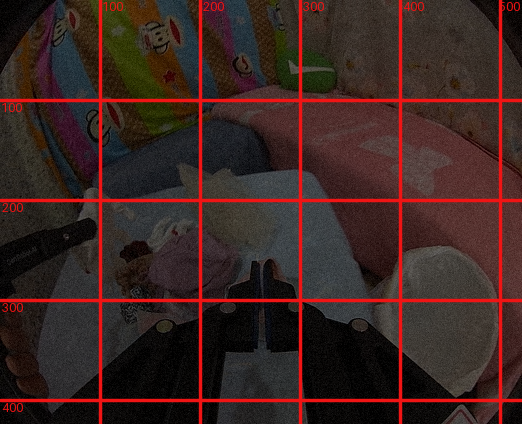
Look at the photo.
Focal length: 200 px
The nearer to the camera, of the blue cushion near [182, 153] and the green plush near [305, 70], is the blue cushion.
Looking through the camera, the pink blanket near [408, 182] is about 32 centimetres away.
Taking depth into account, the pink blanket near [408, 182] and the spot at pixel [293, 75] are 97 centimetres apart.
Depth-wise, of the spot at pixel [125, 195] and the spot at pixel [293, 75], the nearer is the spot at pixel [125, 195].
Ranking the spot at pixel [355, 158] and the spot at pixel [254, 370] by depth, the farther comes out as the spot at pixel [355, 158].
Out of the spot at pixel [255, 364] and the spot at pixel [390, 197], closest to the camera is the spot at pixel [255, 364].
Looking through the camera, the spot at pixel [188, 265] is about 22 centimetres away.
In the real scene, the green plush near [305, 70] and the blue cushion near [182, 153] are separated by 83 centimetres, point to point.
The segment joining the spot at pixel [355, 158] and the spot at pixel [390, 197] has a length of 12 centimetres.
